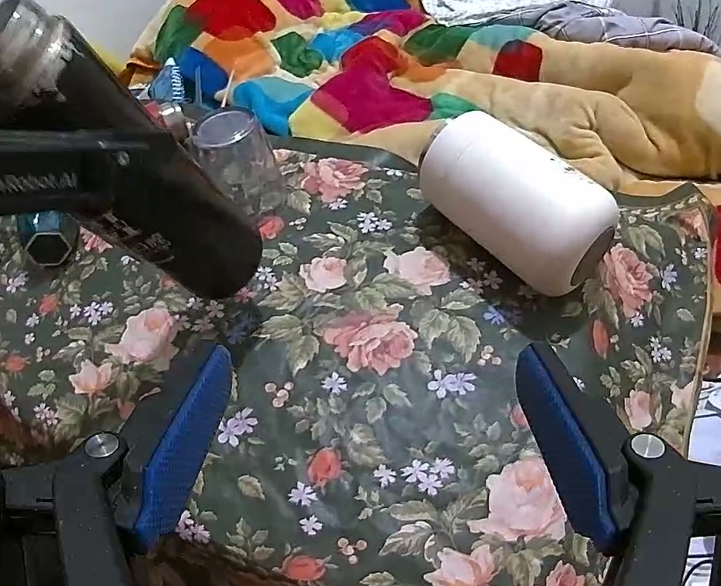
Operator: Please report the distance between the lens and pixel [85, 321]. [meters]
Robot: ~0.342 meters
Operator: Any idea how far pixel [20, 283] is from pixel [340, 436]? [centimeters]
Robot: ~33.7 centimeters
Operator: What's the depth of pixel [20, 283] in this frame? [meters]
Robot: ~0.372 meters
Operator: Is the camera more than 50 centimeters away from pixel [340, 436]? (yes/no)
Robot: no
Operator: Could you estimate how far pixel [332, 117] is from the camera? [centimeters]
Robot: ~61.7 centimeters
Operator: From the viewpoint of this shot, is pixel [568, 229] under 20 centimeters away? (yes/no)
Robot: no
